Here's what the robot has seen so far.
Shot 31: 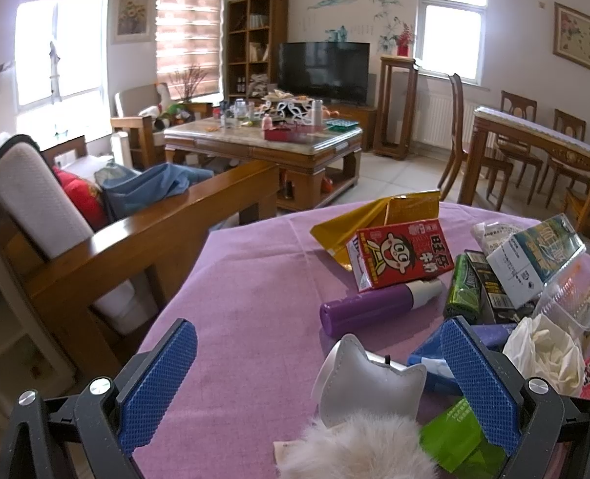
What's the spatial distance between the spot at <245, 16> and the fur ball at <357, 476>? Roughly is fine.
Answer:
4.4 m
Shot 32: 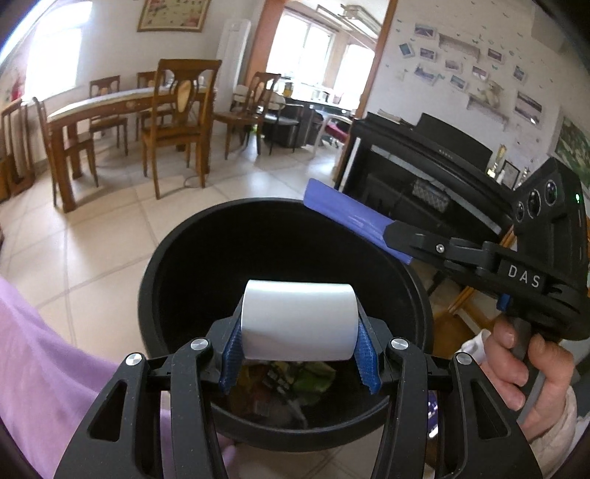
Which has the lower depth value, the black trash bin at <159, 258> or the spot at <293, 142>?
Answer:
the black trash bin at <159, 258>
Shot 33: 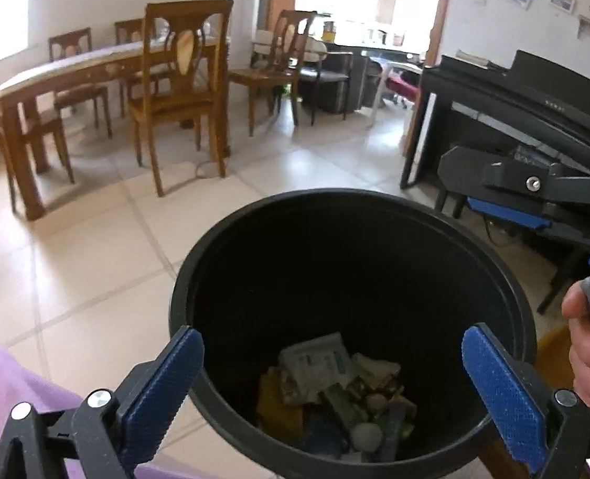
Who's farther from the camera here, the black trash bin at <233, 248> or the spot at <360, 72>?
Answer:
the spot at <360, 72>
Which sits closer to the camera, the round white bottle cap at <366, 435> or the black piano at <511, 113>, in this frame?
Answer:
the round white bottle cap
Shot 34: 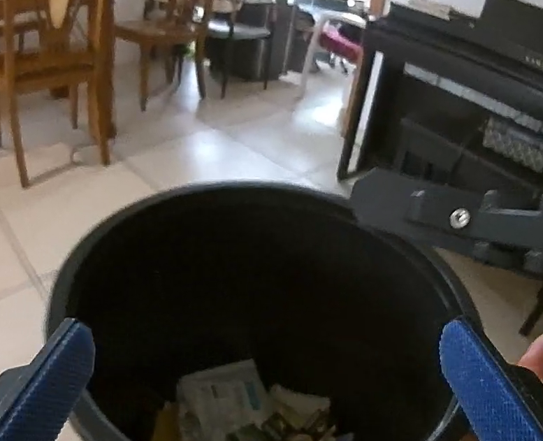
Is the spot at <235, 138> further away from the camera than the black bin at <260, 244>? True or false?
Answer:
true
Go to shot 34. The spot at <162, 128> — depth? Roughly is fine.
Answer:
2.1 m
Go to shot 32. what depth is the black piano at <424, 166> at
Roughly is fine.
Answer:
1.2 m
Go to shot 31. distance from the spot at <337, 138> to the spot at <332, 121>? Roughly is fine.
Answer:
0.3 m
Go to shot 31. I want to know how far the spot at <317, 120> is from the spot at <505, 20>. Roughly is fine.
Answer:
2.4 m
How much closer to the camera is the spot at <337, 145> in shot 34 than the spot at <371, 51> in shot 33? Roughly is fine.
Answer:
0.5 m
